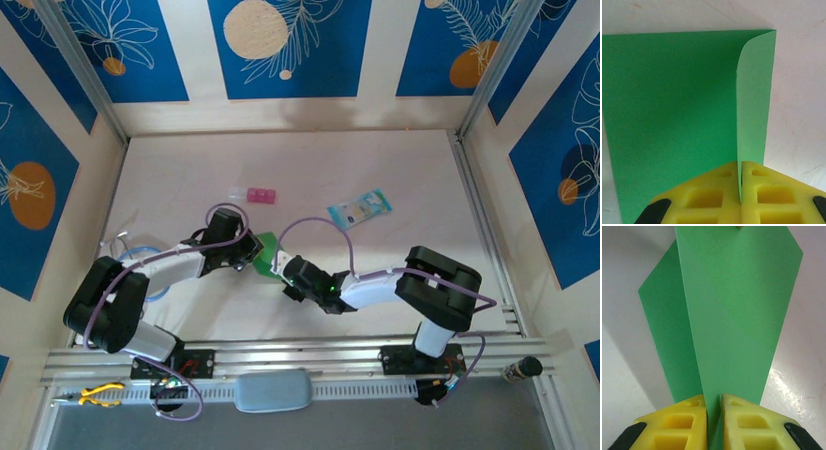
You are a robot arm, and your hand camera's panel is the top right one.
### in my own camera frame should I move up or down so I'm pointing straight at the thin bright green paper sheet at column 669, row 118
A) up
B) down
A

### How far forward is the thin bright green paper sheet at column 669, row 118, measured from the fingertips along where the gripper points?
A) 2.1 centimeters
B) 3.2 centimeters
A

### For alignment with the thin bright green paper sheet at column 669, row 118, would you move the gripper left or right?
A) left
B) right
A

